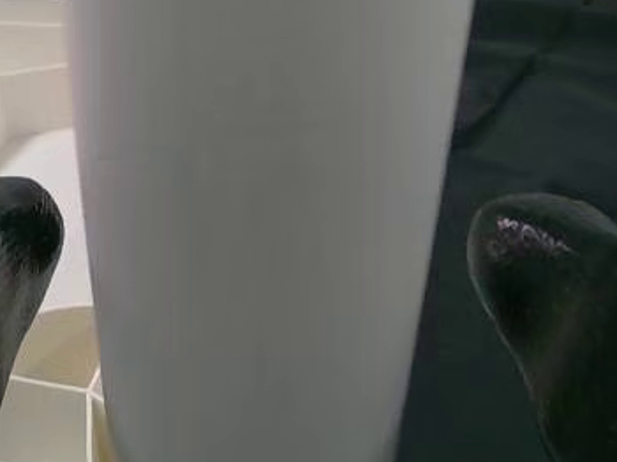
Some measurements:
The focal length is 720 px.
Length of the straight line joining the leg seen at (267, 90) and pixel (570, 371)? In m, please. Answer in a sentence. The leg seen at (267, 90) and pixel (570, 371) are 0.046 m apart.
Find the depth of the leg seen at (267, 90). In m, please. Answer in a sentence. The camera depth at the leg seen at (267, 90) is 0.059 m.
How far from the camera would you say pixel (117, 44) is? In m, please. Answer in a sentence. The distance between the lens and pixel (117, 44) is 0.058 m.
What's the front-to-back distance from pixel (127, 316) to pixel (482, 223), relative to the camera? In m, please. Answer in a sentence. Taking pixel (127, 316) as the reference, pixel (482, 223) is farther away by 0.032 m.
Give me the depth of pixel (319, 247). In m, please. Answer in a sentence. Measured from the camera, pixel (319, 247) is 0.069 m away.
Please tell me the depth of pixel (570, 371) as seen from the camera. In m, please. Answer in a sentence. In this image, the depth of pixel (570, 371) is roughly 0.082 m.
